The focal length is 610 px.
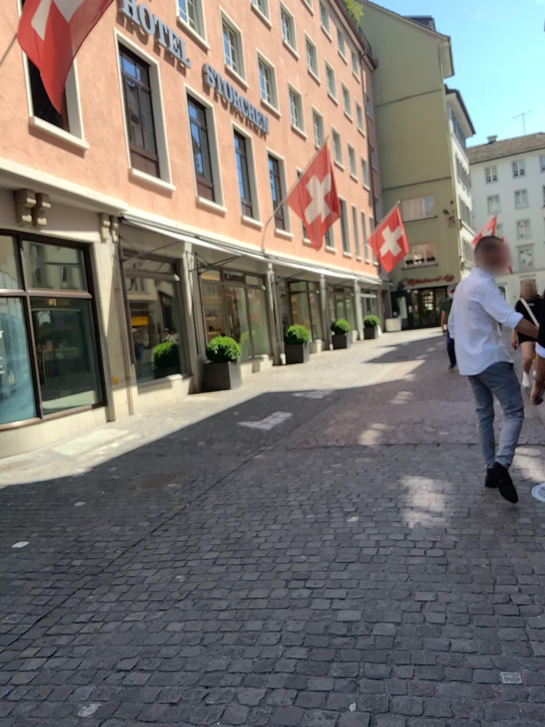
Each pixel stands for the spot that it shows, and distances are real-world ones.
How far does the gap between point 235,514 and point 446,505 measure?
1.44 meters

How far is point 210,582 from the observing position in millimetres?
3199

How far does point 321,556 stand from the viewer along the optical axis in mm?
3363

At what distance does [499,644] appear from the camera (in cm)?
234

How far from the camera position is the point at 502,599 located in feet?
8.81

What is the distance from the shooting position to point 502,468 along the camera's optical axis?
411 centimetres

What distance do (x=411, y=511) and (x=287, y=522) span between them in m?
0.82

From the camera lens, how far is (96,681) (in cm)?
238

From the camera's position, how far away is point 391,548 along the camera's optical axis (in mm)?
3375

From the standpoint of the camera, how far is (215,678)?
229 cm

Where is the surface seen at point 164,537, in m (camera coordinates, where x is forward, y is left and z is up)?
(4.02, 0.72, -1.16)

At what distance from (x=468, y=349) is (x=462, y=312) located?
0.82 ft

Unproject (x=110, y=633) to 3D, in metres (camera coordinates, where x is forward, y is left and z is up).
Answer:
(2.77, 0.74, -1.23)

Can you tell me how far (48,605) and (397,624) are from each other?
1810 millimetres

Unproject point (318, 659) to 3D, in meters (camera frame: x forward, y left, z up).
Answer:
(2.34, -0.17, -1.14)

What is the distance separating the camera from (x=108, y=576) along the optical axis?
346 centimetres
